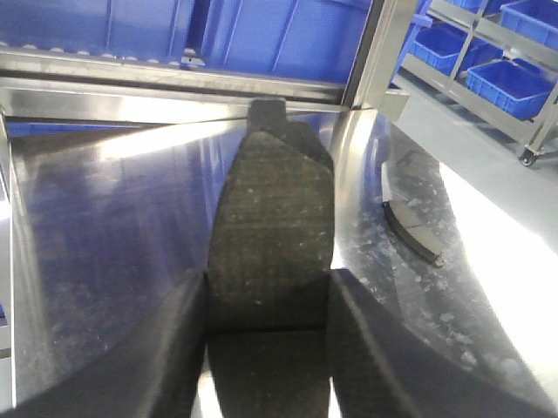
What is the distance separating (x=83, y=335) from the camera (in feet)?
1.17

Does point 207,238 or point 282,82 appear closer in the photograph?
point 207,238

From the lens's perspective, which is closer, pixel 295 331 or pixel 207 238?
pixel 295 331

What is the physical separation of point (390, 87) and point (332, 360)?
2.967 ft

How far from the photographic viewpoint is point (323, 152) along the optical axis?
0.11 m

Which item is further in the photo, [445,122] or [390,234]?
[445,122]

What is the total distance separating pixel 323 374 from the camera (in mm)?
117

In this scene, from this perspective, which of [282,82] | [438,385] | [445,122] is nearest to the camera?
[438,385]

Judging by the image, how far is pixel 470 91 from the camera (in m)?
2.72

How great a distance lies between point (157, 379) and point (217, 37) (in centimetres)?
69.8

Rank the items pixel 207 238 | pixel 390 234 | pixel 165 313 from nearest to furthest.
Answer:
pixel 165 313 → pixel 207 238 → pixel 390 234

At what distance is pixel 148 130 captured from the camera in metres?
0.62

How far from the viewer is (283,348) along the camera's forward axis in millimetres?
115

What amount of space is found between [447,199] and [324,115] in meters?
0.26

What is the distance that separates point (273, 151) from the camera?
0.10 meters

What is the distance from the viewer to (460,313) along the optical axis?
44.7cm

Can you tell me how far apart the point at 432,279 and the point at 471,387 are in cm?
44.4

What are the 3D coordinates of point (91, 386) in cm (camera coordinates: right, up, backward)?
(-2.7, -2.9, -6.5)

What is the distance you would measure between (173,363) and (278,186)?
0.159 ft

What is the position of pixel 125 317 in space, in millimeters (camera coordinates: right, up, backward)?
(-124, -110, -375)

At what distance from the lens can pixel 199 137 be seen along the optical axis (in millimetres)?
633

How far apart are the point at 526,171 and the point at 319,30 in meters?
2.05

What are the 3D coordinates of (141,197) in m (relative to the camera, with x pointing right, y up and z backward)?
(-0.150, -0.008, -0.505)
